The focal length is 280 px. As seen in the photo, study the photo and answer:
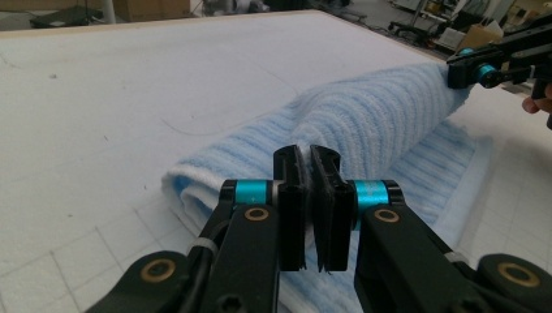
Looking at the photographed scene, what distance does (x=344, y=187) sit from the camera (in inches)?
3.09

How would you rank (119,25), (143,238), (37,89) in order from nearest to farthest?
1. (143,238)
2. (37,89)
3. (119,25)

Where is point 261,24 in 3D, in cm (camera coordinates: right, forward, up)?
(-2.5, 46.6, 21.9)

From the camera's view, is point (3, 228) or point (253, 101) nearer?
point (3, 228)

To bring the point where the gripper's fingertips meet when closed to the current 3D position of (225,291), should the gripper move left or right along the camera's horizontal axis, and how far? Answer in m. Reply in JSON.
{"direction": "left", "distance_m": 0.018}

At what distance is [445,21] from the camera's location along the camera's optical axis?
3234 millimetres

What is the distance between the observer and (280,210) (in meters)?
0.079

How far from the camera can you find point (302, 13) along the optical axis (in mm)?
570

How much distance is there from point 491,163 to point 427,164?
7.6 cm

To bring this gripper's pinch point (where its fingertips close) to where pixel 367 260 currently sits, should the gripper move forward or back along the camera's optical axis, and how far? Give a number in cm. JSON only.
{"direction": "back", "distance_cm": 4.4}

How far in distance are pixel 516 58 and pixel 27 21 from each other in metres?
2.390

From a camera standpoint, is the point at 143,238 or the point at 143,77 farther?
the point at 143,77

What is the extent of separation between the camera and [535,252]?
7.44 inches

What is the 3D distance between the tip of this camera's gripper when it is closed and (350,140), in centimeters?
5.4

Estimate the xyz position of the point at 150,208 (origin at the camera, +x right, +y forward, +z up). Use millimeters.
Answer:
(-71, 160, -29)

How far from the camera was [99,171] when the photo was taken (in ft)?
0.565

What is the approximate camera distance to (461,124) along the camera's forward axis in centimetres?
31.8

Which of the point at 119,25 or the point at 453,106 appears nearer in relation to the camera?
the point at 453,106

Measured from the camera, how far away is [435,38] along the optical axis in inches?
123.72

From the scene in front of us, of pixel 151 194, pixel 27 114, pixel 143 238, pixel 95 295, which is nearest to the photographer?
pixel 95 295

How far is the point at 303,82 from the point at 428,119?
0.148m

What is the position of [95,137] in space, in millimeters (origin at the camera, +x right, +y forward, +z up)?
(-125, 194, 13)

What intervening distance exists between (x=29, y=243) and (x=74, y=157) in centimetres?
6.2

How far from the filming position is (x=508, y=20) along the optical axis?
3.186 metres

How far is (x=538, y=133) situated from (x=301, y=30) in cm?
36.0

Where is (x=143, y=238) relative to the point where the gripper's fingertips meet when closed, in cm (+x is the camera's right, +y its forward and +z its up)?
(-7.8, 3.2, -3.4)

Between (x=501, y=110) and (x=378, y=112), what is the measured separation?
31.9 centimetres
